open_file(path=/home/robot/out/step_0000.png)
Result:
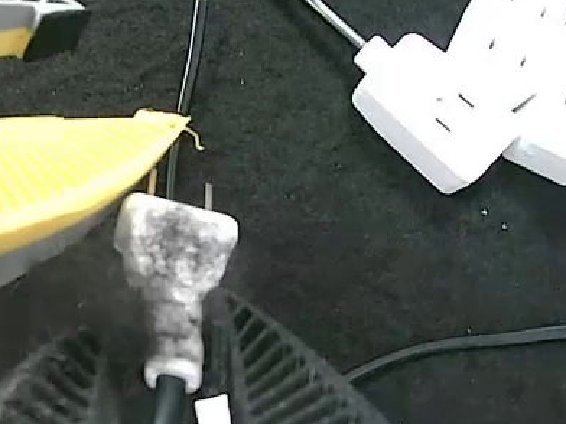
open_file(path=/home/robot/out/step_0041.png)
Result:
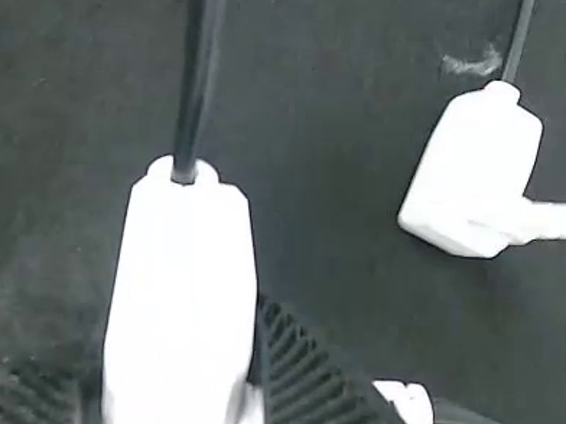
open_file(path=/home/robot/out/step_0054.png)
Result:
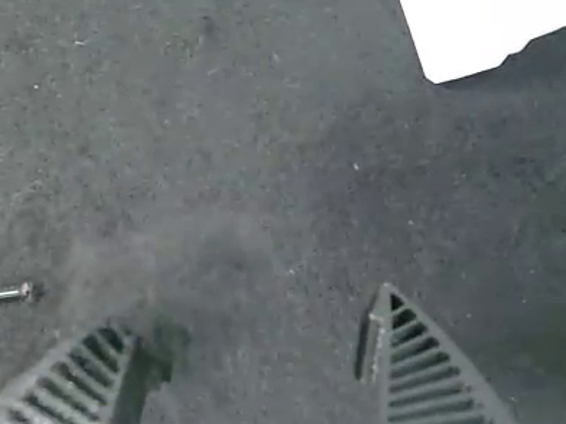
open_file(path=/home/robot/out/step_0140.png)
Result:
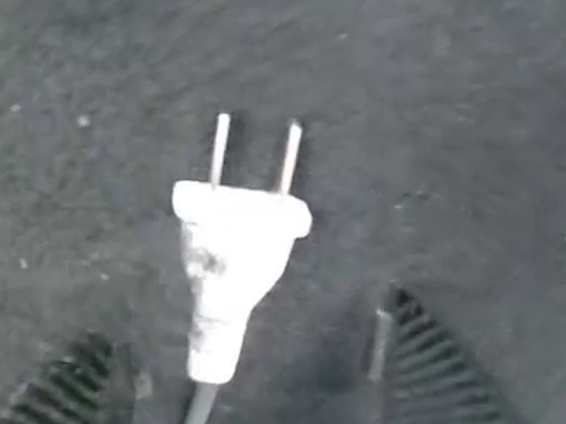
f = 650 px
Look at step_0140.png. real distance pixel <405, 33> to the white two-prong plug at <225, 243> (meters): 0.049
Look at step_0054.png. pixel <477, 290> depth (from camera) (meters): 0.171
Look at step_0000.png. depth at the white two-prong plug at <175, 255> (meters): 0.123
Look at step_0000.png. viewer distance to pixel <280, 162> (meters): 0.225
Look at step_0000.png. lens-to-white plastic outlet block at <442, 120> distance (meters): 0.220
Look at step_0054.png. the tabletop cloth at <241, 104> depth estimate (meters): 0.193
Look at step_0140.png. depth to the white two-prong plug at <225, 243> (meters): 0.121
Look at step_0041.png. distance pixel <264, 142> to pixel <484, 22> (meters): 0.092
